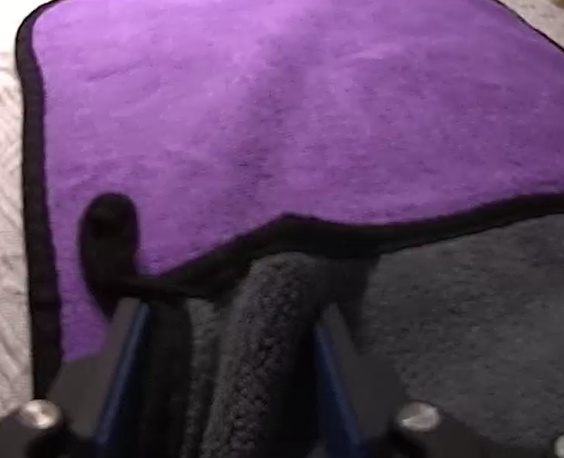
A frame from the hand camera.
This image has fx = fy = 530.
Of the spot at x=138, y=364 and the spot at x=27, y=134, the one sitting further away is the spot at x=27, y=134.
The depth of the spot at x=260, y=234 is 15 cm.
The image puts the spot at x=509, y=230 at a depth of 17 cm.
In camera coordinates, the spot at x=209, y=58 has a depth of 22 cm.
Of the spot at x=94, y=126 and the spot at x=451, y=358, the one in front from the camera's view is the spot at x=451, y=358.
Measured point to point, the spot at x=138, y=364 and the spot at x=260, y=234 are 6 cm apart.
